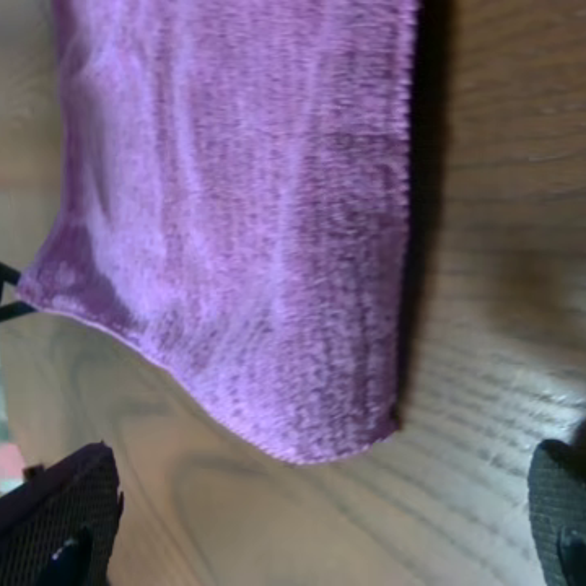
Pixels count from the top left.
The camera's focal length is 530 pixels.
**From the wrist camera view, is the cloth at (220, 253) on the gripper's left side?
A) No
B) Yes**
B

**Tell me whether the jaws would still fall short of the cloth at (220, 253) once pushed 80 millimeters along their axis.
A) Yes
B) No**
A

